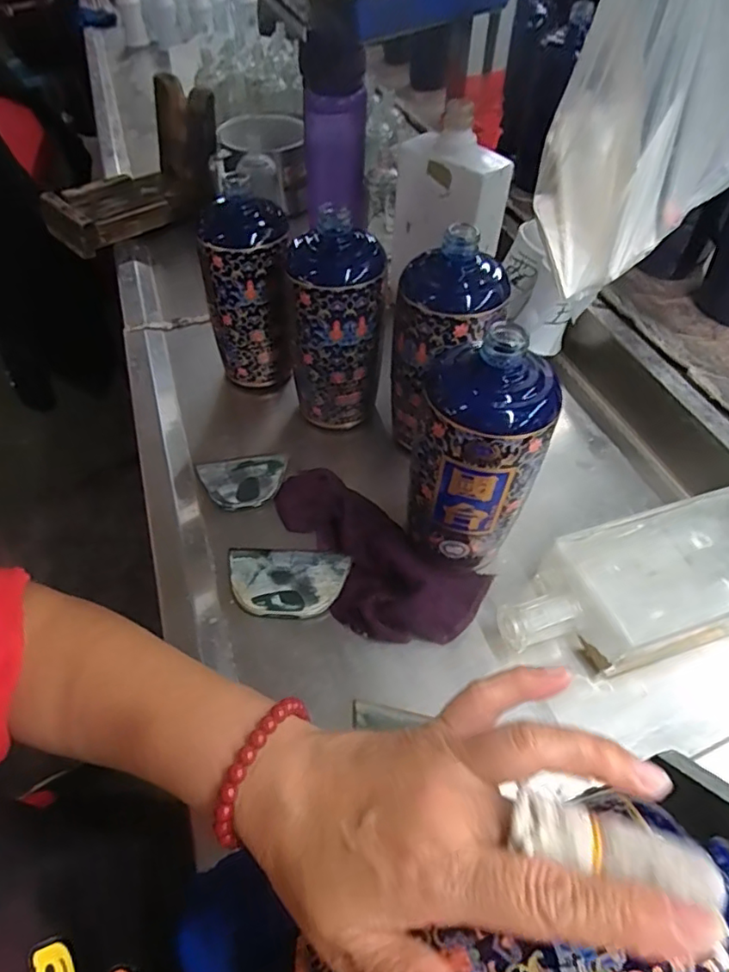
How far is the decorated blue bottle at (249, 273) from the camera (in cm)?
53.1
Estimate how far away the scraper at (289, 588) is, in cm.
43.1
